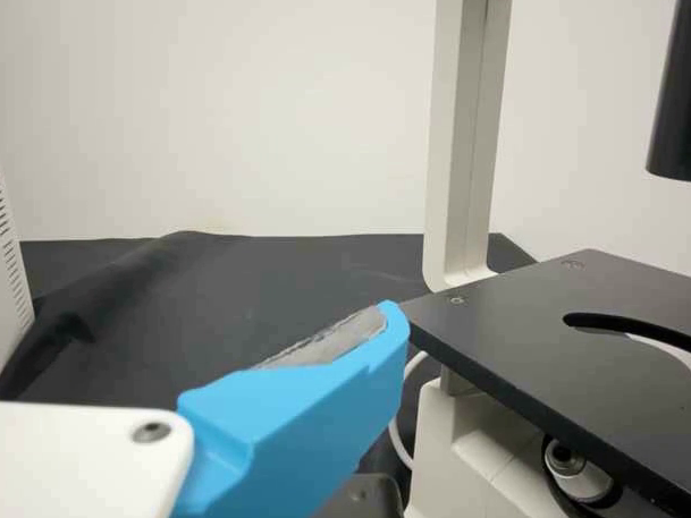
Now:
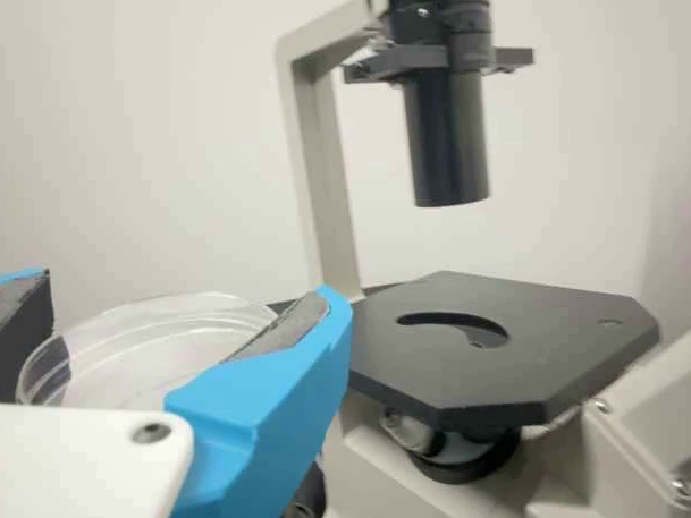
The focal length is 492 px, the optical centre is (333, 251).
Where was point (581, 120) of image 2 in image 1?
out of view
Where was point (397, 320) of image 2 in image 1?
[563, 318]
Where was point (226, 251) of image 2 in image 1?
[283, 177]
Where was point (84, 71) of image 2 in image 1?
out of view
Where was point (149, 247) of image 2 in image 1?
[202, 161]
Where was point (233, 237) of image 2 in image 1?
[293, 163]
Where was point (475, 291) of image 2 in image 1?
[658, 293]
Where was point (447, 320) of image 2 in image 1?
[631, 330]
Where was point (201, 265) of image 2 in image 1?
[254, 189]
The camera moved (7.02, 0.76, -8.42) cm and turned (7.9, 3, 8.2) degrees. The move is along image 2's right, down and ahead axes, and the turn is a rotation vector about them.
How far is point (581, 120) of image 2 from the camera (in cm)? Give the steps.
In image 1: out of view, so can't triangulate
Depth ≈ 86.2 cm
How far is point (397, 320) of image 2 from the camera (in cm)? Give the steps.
In image 1: (563, 318)
Lens distortion: small
With the camera's turn undone = (563, 318) rotated by (-7.9, -3, -8.2) degrees = (549, 354)
Disparity in x = 549 - 397 = 152 px
Pixels from centre = 549 - 333 = 216 px
Depth = (focal length × move right - pixels from centre × move ahead) / disparity = (492 × 7.02 - 216 × (-8.42)) / 152 = (3453.84 - (-1818.72)) / 152 = 5272.56 / 152 = 34.7 cm
